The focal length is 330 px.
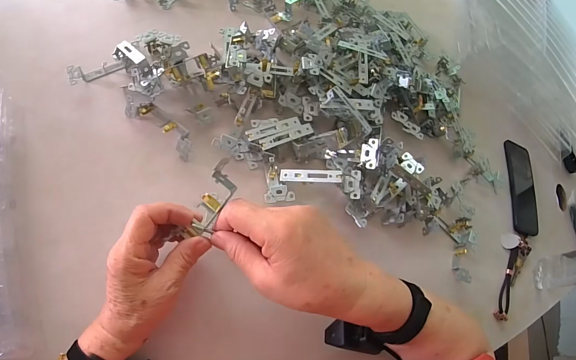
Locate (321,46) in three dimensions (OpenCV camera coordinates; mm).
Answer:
(49, -168, 397)

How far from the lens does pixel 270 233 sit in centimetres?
24.4

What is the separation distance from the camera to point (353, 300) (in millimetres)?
250

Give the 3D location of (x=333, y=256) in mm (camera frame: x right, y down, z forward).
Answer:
(38, 59, 254)

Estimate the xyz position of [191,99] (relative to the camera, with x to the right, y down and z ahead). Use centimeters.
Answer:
(-11.8, -10.3, 39.5)

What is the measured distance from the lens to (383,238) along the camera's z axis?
40.5cm

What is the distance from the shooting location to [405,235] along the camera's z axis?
0.412 metres

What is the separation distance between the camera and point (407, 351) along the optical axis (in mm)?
294

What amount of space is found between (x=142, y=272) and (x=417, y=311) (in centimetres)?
25.1

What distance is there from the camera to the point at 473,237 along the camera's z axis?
0.412 m

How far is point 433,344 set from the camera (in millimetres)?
277

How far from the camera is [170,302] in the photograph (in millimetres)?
263

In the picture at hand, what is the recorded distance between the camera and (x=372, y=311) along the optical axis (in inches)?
9.95
